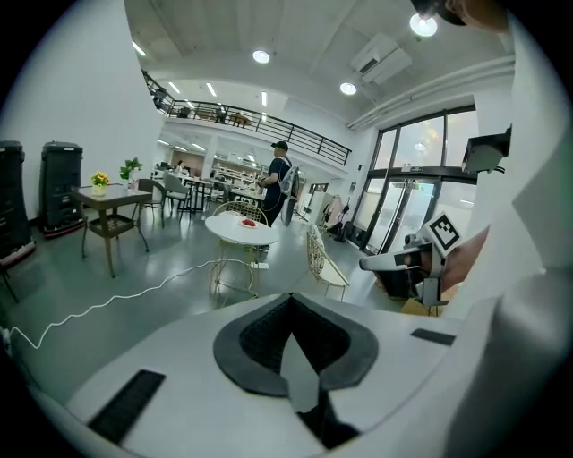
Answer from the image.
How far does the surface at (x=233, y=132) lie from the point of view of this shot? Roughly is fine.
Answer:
4.1m or so.
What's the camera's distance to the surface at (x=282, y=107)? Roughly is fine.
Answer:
4.3m, roughly.
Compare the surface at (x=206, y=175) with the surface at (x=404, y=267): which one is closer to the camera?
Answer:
That would be the surface at (x=404, y=267).
